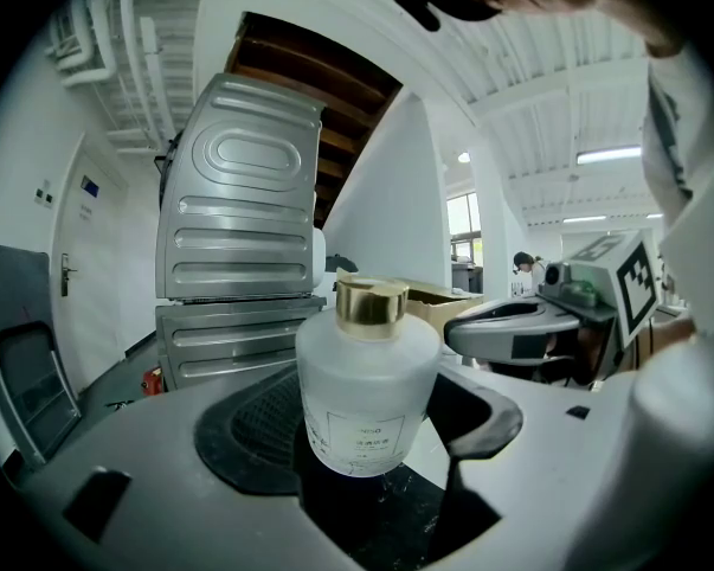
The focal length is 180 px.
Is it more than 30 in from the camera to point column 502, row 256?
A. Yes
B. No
A
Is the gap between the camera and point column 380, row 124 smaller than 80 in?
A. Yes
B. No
A
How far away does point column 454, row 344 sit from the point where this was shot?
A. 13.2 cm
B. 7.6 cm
A
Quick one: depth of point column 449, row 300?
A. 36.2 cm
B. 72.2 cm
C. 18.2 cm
B
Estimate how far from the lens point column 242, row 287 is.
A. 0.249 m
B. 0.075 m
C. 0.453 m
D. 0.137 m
C
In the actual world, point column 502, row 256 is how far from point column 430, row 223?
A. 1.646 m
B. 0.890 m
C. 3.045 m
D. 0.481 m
B
